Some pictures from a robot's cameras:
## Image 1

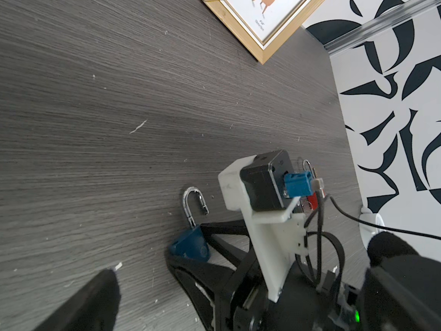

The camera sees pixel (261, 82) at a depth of 44.1cm.
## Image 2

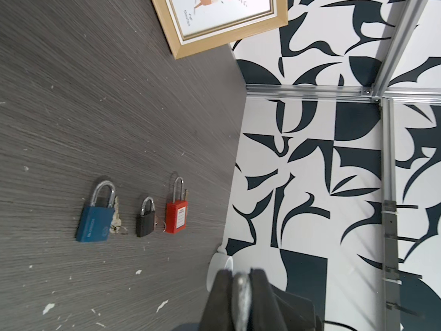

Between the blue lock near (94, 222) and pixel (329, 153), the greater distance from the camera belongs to pixel (329, 153).
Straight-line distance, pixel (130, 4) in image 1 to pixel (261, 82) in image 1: 24.3cm.
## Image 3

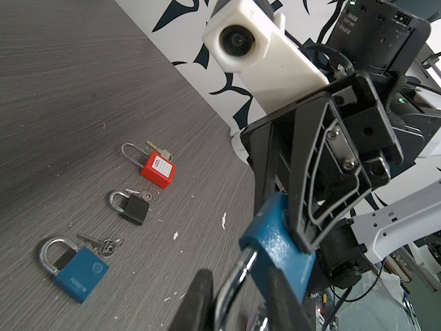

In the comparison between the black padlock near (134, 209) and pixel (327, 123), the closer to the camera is pixel (327, 123).
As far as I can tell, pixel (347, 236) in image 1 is 58.6cm from the camera.
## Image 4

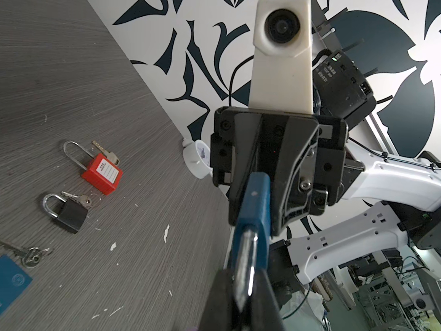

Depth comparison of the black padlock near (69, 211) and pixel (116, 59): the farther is pixel (116, 59).
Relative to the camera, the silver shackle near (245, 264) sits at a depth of 8.4cm.
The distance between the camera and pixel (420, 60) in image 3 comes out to 52.6cm.
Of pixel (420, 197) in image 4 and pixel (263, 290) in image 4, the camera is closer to pixel (263, 290) in image 4.
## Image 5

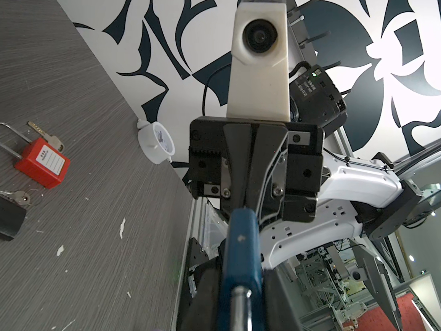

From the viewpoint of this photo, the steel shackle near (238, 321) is 7.0cm away.
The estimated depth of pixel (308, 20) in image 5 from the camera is 59.5cm.
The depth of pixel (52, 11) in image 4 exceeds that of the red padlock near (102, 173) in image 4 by 10.4cm.
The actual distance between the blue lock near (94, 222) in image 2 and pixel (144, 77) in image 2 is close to 18.7cm.
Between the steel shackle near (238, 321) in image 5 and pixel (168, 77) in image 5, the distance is 65.5cm.
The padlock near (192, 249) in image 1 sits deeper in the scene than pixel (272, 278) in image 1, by 8.0cm.
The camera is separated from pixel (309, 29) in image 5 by 60.3cm.
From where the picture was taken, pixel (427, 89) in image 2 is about 69.6cm away.
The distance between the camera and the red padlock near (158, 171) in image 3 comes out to 40.0cm.
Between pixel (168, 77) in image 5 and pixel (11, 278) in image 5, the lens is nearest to pixel (11, 278) in image 5.
